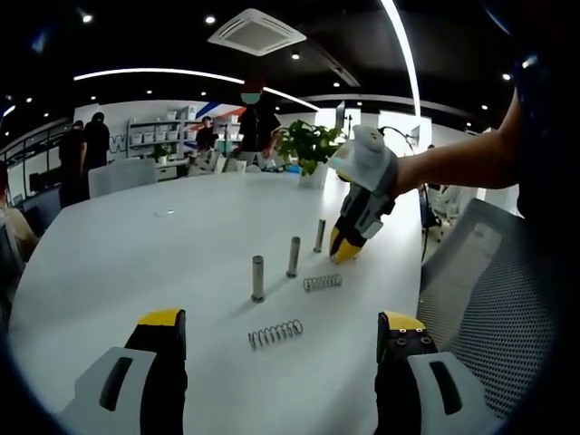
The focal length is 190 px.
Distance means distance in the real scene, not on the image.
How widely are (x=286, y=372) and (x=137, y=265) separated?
273mm

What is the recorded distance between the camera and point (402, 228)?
47.8cm

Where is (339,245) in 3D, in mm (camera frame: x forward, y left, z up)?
(307, -86, -34)

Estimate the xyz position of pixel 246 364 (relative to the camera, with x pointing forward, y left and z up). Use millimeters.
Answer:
(133, 36, -124)

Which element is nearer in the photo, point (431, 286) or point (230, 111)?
point (431, 286)

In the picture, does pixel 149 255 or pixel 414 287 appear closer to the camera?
pixel 414 287

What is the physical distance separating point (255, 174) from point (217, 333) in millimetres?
1200

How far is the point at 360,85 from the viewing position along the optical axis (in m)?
3.433

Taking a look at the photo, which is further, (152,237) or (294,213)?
(294,213)

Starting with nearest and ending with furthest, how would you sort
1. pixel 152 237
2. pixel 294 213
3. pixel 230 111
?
pixel 152 237
pixel 294 213
pixel 230 111

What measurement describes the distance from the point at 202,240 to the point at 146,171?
0.942 m

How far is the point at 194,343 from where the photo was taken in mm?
143

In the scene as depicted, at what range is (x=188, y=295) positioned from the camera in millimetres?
204

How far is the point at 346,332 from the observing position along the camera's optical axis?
17.5 centimetres

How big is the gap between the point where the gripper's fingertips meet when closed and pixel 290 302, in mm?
108

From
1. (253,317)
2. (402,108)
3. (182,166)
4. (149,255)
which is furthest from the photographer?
(402,108)

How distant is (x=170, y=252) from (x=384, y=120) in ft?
17.309

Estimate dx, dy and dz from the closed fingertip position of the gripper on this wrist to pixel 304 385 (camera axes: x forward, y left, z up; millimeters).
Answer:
(2, -11, -75)

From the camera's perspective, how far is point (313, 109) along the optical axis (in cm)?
501.0

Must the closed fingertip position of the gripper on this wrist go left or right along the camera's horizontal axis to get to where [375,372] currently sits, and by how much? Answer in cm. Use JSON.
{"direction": "right", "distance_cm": 7.8}

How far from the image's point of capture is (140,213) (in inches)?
17.80

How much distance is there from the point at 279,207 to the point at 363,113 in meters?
5.146

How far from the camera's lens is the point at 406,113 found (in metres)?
3.486

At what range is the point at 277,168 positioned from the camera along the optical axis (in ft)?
4.535

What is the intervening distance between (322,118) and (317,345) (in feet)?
19.467

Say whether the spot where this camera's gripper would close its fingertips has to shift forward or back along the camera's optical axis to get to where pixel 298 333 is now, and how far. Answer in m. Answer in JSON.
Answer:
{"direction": "forward", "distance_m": 0.058}

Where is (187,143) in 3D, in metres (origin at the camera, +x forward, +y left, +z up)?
(3.918, 2.433, 1.967)
